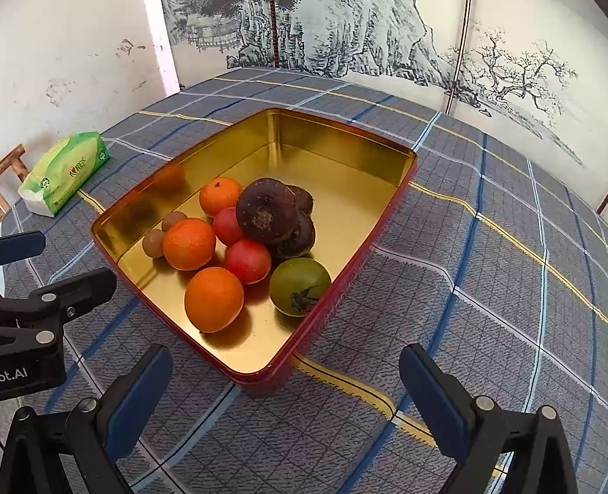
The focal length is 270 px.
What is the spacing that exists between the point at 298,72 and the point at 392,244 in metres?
0.584

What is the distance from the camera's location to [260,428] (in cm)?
12.5

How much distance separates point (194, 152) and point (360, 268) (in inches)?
7.08

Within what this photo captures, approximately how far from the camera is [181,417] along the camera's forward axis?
4.96 inches

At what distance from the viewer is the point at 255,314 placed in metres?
0.174

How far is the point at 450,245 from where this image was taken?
213 millimetres

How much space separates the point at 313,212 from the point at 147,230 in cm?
15.3

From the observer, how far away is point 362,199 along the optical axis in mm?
252

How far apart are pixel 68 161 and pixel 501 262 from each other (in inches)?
20.48

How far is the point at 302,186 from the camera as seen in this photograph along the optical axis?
262 mm

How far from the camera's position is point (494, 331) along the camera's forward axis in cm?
16.6

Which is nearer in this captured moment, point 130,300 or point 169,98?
point 130,300

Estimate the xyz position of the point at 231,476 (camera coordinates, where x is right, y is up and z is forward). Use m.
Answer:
(-0.037, -0.124, 0.104)

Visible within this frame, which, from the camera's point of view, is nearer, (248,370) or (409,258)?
(248,370)

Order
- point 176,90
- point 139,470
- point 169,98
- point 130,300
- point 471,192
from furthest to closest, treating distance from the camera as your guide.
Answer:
point 176,90
point 169,98
point 471,192
point 130,300
point 139,470

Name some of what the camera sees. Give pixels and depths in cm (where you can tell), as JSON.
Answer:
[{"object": "green tomato", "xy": [300, 286], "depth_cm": 15.3}, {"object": "painted screen", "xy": [354, 27]}]

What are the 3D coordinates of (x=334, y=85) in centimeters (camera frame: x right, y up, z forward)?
(6.9, 34.6, 50.3)

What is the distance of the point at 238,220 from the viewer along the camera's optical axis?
0.172 metres
